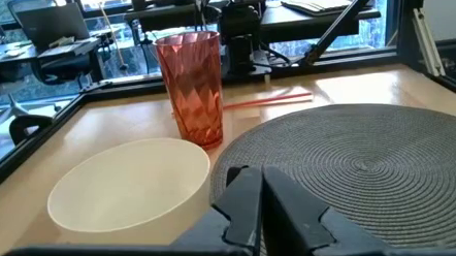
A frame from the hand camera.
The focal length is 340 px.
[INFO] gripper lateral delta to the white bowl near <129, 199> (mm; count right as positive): -131
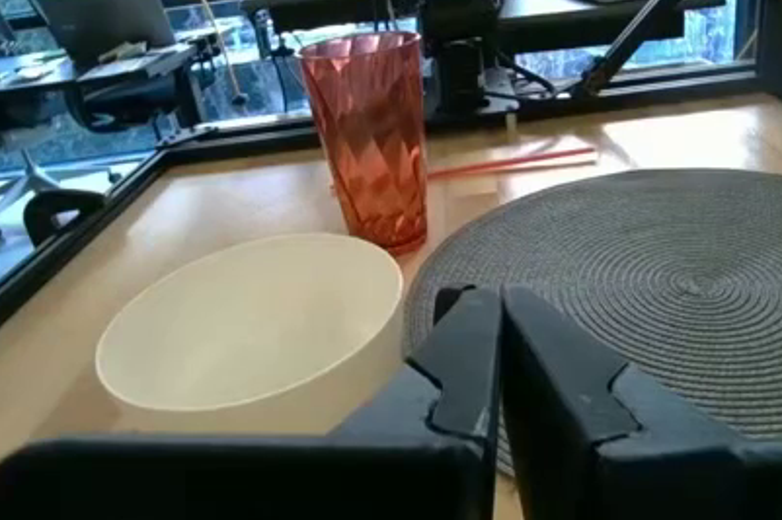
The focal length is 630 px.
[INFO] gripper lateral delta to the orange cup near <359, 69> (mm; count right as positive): -69
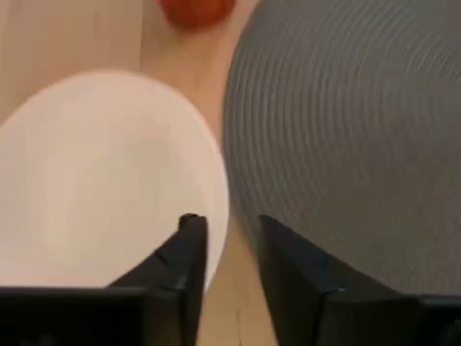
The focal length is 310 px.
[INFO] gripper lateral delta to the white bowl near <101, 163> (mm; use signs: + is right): -86
